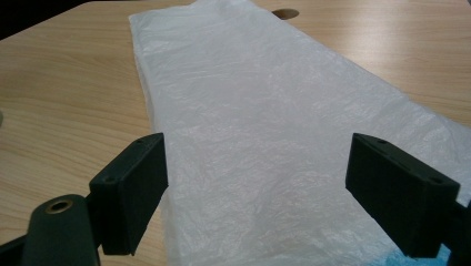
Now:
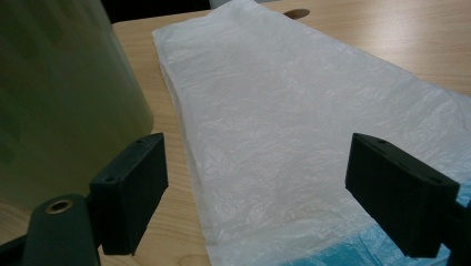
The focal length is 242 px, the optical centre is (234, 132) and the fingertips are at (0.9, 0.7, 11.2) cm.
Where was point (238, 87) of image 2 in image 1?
[219, 90]
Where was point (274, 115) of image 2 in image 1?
[257, 126]
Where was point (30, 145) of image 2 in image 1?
out of view
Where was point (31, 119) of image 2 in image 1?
out of view
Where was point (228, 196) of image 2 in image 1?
[200, 220]
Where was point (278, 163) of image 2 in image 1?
[258, 183]
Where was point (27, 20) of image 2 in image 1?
out of view
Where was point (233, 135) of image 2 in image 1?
[210, 146]
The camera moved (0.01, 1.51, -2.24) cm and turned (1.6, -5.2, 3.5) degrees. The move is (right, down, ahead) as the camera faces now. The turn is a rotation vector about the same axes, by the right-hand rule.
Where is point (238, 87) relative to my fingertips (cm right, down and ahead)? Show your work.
Same point in image 1: (219, 90)
Lens distortion: small
Corrected for the turn = (219, 90) rotated by (-1.6, 5.2, -3.5) degrees = (239, 97)
Disparity in y = 97 - 87 = 10 px
Pixels from centre = 97 - 132 = -35 px
Depth = (focal length × move down - pixels from centre × move ahead) / disparity = (242 × 1.51 - (-35) × (-2.24)) / 10 = (365.42 - 78.4) / 10 = 287.02 / 10 = 28.7 cm
Right of the camera = (x - centre x) × depth / focal length = (238 - 234) × 28.7 / 242 = 0.5 cm
Down from the camera = (y - centre y) × depth / focal length = (87 - 132) × 28.7 / 242 = -5.3 cm
From the fingertips = (right, down, depth) - fingertips = (0.5, -5.3, 28.7) - (0.9, 0.7, 11.2) = (-0.4, -6.0, 17.5) cm
Between the fingers? no
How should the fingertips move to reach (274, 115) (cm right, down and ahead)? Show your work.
Same point in image 1: (257, 126)
Lens distortion: small
Corrected for the turn = (257, 126) rotated by (-1.6, 5.2, -3.5) degrees = (279, 131)
Disparity in y = 131 - 115 = 16 px
Pixels from centre = 131 - 132 = -1 px
Depth = (focal length × move down - pixels from centre × move ahead) / disparity = (242 × 1.51 - (-1) × (-2.24)) / 16 = (365.42 - 2.24) / 16 = 363.18 / 16 = 22.7 cm
Right of the camera = (x - centre x) × depth / focal length = (274 - 234) × 22.7 / 242 = 3.8 cm
Down from the camera = (y - centre y) × depth / focal length = (115 - 132) × 22.7 / 242 = -1.6 cm
From the fingertips = (right, down, depth) - fingertips = (3.8, -1.6, 22.7) - (0.9, 0.7, 11.2) = (2.9, -2.3, 11.5) cm
Between the fingers? no
